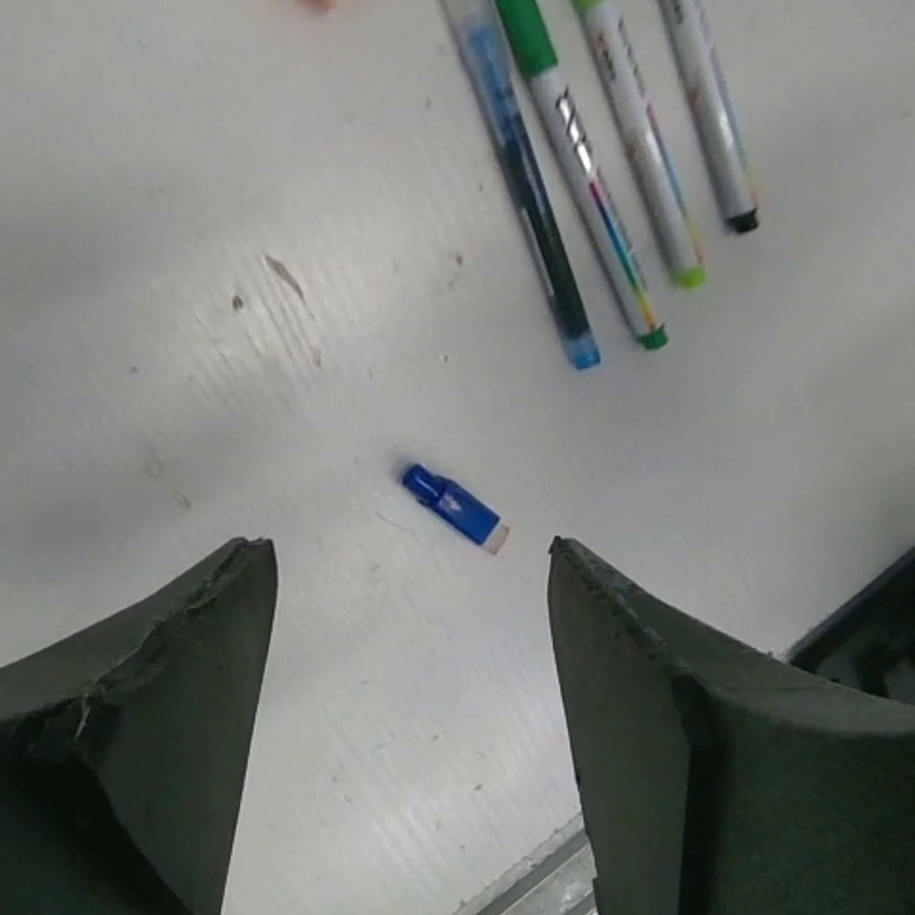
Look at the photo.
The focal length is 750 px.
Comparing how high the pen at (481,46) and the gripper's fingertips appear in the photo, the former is higher.
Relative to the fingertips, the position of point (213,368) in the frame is higher.
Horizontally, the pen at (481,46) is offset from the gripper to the right.
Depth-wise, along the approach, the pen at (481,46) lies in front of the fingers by 16 centimeters.
